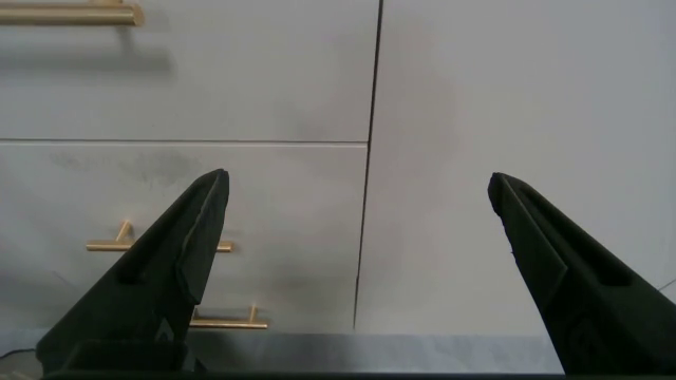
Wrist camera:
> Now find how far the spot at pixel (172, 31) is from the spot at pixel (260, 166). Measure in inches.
My estimate is 5.3 in.
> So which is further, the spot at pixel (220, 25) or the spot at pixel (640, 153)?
The spot at pixel (640, 153) is the farther one.
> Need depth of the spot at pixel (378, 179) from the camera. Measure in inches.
13.6 in or so.
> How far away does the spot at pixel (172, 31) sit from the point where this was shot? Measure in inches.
It's roughly 8.9 in from the lens.
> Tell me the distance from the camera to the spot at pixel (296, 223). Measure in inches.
Estimated at 15.8 in.
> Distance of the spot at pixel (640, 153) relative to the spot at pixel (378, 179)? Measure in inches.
Close to 9.7 in.
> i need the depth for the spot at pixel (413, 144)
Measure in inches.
Estimated at 12.2 in.
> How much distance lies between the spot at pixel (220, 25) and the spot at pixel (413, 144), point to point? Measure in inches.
Around 7.1 in, point to point.
